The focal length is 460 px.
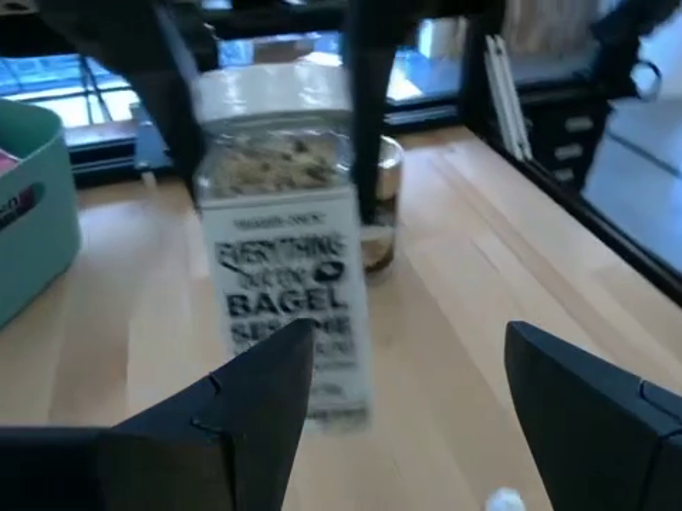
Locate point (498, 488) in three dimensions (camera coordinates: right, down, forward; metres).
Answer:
(0.091, 0.135, 0.258)

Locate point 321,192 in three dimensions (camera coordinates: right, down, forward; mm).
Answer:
(-5, -18, 131)

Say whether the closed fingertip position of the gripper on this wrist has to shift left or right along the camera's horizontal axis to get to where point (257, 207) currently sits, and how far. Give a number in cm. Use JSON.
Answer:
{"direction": "left", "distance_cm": 3.9}

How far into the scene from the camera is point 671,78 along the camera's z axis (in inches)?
105.30

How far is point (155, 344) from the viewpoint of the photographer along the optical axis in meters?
0.35

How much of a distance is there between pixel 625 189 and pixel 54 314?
2224mm

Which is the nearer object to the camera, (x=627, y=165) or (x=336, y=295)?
(x=336, y=295)

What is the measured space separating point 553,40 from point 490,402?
377.0cm

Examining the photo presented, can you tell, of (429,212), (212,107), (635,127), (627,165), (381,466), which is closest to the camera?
(212,107)

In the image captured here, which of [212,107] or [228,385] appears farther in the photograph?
[212,107]

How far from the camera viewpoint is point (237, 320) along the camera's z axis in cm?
13.7

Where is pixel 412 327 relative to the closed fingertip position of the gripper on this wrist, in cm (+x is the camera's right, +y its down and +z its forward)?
(4.0, 3.5, 24.5)

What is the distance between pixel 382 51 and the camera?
0.454ft

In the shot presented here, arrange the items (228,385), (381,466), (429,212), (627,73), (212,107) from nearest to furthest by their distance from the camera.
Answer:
(228,385)
(212,107)
(381,466)
(429,212)
(627,73)

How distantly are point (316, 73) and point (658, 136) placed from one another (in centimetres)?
287.1

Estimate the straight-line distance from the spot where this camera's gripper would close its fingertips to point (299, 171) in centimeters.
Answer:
5.6

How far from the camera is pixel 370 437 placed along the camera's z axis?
28.6cm

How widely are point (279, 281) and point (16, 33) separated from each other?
11.5cm

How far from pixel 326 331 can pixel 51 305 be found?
13.23 inches

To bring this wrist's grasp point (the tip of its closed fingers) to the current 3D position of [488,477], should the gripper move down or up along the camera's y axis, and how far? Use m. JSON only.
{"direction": "down", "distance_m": 0.111}

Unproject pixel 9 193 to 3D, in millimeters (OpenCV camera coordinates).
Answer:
(-230, -43, 330)

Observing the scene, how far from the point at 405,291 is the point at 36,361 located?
0.923 ft

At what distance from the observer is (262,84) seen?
0.13m

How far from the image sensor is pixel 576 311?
0.36 metres

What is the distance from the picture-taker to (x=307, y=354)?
0.10m

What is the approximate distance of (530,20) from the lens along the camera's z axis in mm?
3259

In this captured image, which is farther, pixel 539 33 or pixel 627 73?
pixel 539 33
